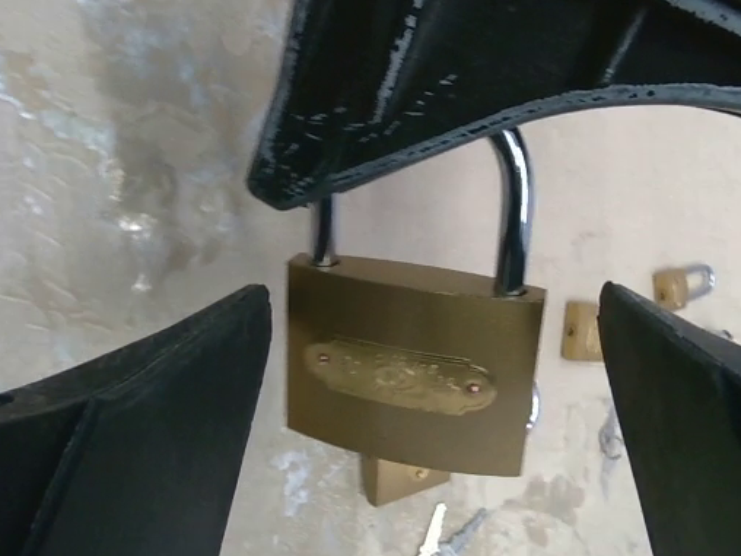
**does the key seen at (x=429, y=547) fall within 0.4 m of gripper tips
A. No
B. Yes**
B.

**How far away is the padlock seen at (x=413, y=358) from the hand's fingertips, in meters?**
0.017 m

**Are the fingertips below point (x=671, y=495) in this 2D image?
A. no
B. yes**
A.

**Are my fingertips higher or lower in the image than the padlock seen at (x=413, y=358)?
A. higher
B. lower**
A.

